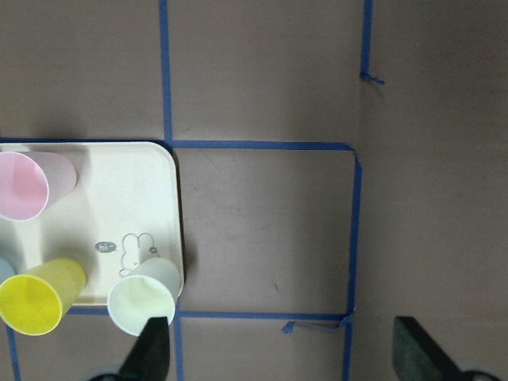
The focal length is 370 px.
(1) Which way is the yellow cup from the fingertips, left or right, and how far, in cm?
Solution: About 29.4 centimeters left, I think.
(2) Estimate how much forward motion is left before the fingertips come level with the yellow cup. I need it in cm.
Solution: That'd be 30.2 centimeters.
